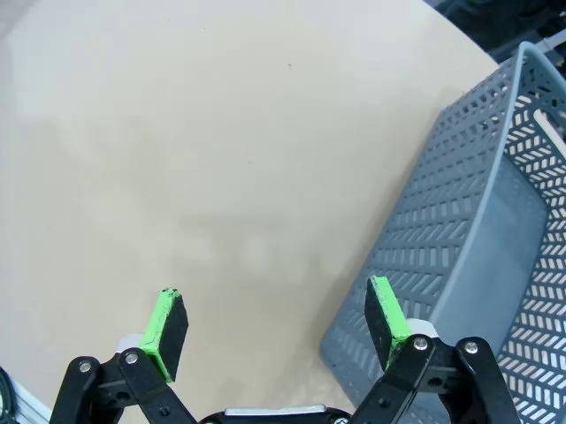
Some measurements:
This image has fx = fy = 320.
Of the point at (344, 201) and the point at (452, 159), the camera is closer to the point at (452, 159).
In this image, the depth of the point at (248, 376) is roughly 23.7 cm.
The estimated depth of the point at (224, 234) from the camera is 24.3 cm.
